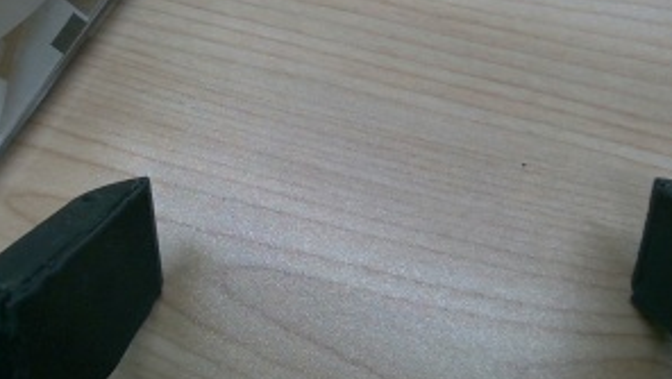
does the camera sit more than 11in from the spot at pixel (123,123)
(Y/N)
N
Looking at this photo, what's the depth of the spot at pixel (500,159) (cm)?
around 10.5cm
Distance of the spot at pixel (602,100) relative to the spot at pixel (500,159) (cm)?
around 2.9cm
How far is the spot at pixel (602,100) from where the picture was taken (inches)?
around 4.3in
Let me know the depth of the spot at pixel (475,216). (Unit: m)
around 0.101m
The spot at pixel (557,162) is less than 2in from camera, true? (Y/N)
N
